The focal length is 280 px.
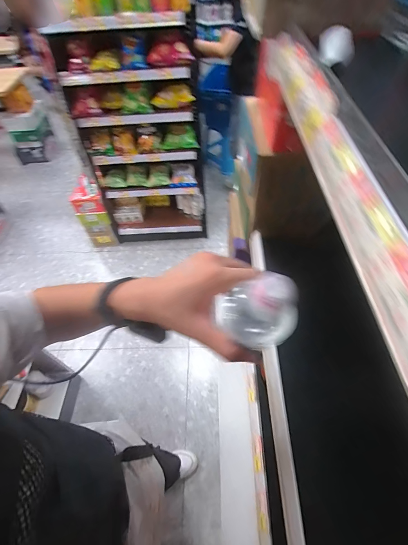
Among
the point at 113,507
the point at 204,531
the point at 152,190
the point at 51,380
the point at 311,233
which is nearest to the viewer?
the point at 113,507

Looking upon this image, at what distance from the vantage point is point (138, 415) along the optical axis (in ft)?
4.680

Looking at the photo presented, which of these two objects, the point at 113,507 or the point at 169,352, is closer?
the point at 113,507

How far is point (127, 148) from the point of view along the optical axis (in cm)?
163.4

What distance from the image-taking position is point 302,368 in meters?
0.653

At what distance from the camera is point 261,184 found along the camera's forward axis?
0.535 metres

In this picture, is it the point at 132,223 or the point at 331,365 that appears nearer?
the point at 331,365

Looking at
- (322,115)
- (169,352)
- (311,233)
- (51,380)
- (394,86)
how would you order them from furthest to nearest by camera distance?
1. (169,352)
2. (51,380)
3. (311,233)
4. (394,86)
5. (322,115)

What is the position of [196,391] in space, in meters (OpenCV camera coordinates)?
(-0.039, 0.638, 1.479)

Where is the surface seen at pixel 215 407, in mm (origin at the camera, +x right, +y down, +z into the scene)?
(60, 697, 1429)

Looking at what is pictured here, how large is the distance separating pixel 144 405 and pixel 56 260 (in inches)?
57.64

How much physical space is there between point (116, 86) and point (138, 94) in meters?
0.128

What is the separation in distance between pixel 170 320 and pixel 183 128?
1589 mm

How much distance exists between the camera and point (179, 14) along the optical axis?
3.367 ft

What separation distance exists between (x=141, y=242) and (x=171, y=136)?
2.790 feet

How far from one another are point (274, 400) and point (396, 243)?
1.167ft

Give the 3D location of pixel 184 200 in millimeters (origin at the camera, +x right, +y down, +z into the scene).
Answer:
(-139, -503, 1938)

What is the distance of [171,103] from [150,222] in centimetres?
83.4

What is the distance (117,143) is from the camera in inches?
64.99

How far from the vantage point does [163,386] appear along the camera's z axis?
4.946 feet

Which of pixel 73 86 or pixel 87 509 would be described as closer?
pixel 87 509

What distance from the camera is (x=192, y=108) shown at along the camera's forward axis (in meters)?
1.595

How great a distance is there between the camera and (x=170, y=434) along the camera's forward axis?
1.333m
